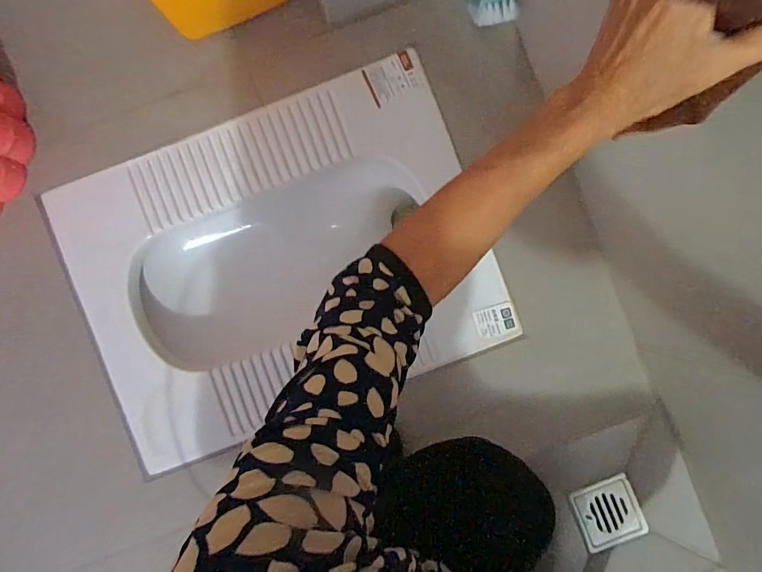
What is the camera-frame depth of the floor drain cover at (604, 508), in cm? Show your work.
Edge pixels: (596, 483), (620, 544)
Actual size across the line of sight ≈ 9.7 cm
Apparent size = √((620 - 596)² + (544 - 483)²) = 66 px
Focal length ≈ 440 px
Depth = focal length × actual size / apparent size = 440 × 9.7 / 66 = 64.7 cm
